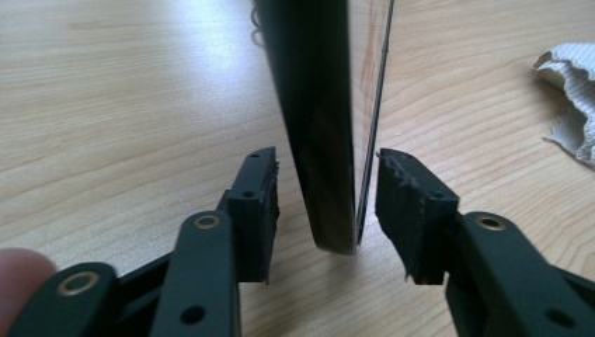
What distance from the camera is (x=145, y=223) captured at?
112 mm

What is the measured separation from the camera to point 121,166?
124 millimetres

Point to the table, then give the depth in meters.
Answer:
(128,106), 0.143 meters

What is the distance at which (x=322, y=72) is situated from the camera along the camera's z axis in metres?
0.05

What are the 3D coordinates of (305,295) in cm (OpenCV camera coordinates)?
(0.3, 4.4, 10.6)

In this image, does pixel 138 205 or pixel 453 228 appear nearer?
pixel 453 228

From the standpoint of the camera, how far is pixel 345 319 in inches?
4.06

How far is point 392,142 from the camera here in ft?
0.50

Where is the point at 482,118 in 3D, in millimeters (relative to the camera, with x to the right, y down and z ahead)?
(106, -29, 174)

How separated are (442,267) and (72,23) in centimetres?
21.8

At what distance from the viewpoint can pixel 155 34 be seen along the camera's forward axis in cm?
17.5

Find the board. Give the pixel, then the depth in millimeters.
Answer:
(319, 127), 57 millimeters

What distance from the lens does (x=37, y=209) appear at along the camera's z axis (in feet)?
0.36

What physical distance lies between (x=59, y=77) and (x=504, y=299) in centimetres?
18.9

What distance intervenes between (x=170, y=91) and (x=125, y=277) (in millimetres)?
112

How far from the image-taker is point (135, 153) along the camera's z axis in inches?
5.07

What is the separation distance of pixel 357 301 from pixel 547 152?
0.14 m

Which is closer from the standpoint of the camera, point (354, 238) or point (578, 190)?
point (354, 238)

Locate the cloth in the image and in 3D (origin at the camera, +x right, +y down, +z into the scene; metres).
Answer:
[571,98], at (0.161, -0.041, 0.178)

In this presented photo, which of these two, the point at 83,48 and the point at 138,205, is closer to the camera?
the point at 138,205
